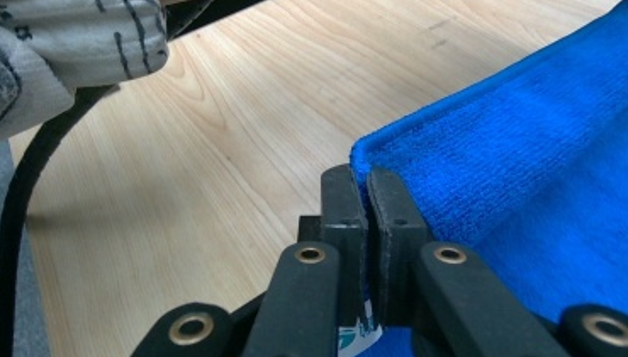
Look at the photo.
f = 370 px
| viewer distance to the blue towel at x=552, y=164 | 15.4 cm |
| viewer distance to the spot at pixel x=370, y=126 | 23.4 cm |
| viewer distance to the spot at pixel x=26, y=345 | 17.6 cm |
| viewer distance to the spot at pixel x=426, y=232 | 7.7 cm |
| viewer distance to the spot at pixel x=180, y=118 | 26.5 cm |
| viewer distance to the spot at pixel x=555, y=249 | 16.8 cm |
